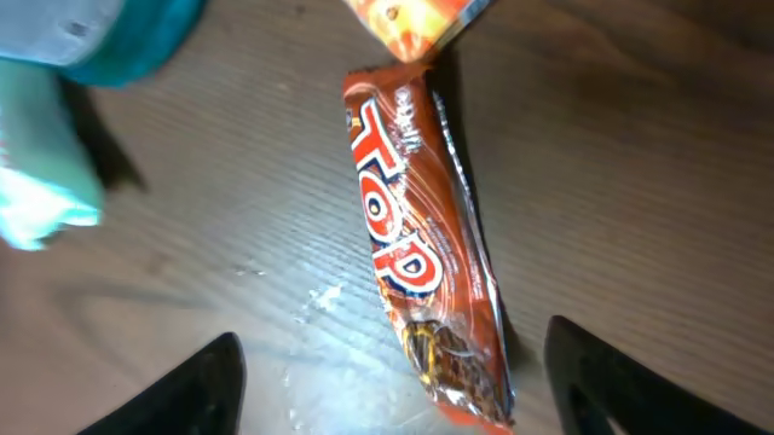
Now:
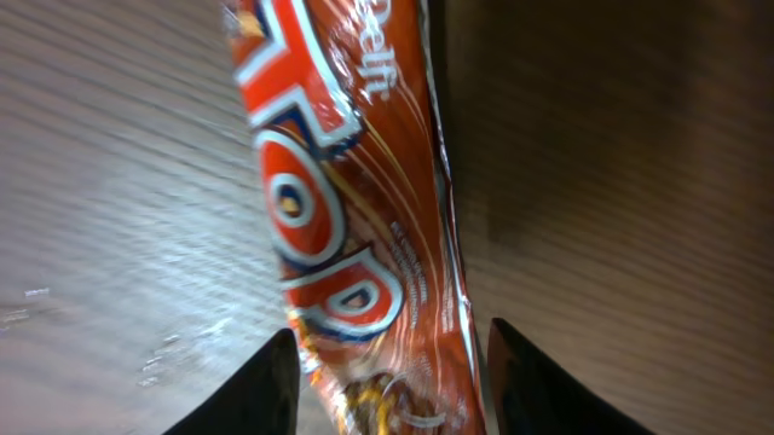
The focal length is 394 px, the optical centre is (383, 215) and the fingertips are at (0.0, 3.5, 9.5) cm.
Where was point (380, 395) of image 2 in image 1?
[431, 333]
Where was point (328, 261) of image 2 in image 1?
[394, 240]
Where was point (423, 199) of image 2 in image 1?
[445, 204]
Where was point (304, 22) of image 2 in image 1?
[377, 120]
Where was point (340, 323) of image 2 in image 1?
[405, 282]
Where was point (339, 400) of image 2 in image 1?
[404, 331]
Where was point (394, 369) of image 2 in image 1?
[441, 319]
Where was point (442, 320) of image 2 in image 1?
[473, 290]
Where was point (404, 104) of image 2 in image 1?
[425, 153]
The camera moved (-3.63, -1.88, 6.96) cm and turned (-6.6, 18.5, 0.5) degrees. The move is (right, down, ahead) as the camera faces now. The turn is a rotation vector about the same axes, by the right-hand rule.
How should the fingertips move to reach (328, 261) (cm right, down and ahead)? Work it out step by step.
In image 1: (394, 240)
Lens distortion: small
Corrected for the turn = (394, 240) rotated by (6.6, -18.5, -0.5) degrees = (263, 195)
Shift in y = 195 − 261 = -66 px
Pixels from centre = 195 − 215 = -20 px
Depth = (focal length × move down − pixels from centre × move ahead) / shift = (394 × (-1.88) − (-20) × 6.96) / (-66) = (-740.72 − (-139.2)) / (-66) = -601.52 / (-66) = 9.1 cm
Right of the camera = (x − centre x) × depth / focal length = (328 − 383) × 9.1 / 394 = -1.3 cm
Down from the camera = (y − centre y) × depth / focal length = (261 − 215) × 9.1 / 394 = 1.1 cm
From the fingertips = (right, down, depth) − fingertips = (-1.3, 1.1, 9.1) − (0.0, 3.5, 9.5) = (-1.3, -2.4, -0.4) cm
Between the fingers? no
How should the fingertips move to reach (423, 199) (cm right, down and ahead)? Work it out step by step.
In image 1: (445, 204)
Lens distortion: small
Corrected for the turn = (445, 204) rotated by (6.6, -18.5, -0.5) degrees = (316, 158)
Shift in x = 316 − 423 = -107 px
Pixels from centre = 316 − 383 = -67 px
Depth = (focal length × move right − pixels from centre × move ahead) / shift = (394 × (-3.63) − (-67) × 6.96) / (-107) = (-1430.22 − (-466.32)) / (-107) = -963.9 / (-107) = 9.0 cm
Right of the camera = (x − centre x) × depth / focal length = (423 − 383) × 9.0 / 394 = 0.9 cm
Down from the camera = (y − centre y) × depth / focal length = (199 − 215) × 9.0 / 394 = -0.4 cm
From the fingertips = (right, down, depth) − fingertips = (0.9, -0.4, 9.0) − (0.0, 3.5, 9.5) = (0.9, -3.9, -0.5) cm
Between the fingers? no
